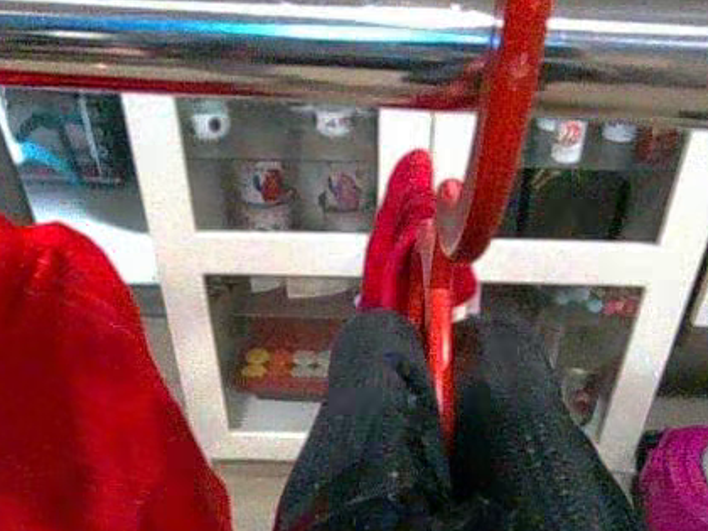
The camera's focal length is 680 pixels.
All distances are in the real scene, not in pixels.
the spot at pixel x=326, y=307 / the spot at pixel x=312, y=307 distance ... 1.9 centimetres
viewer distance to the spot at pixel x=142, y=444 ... 36.9 centimetres
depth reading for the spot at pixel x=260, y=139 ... 84.0 centimetres
